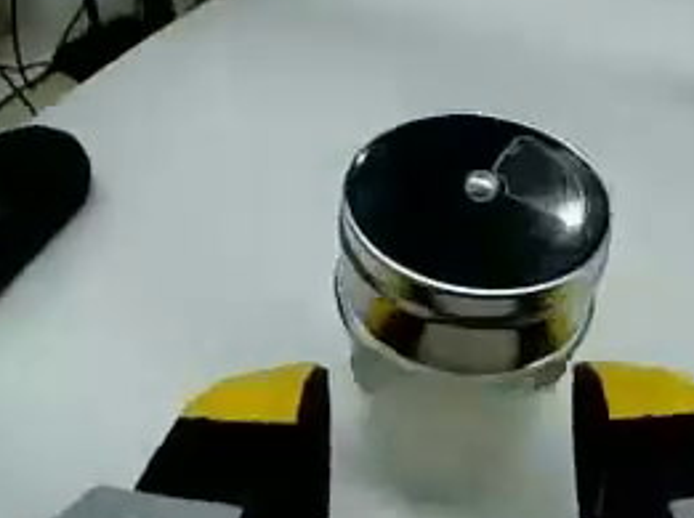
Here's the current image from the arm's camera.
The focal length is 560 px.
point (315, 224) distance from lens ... 202 mm
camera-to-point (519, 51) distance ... 282 mm
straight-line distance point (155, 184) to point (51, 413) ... 104 mm
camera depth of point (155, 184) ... 218 mm
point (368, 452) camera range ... 145 mm
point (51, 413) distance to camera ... 152 mm
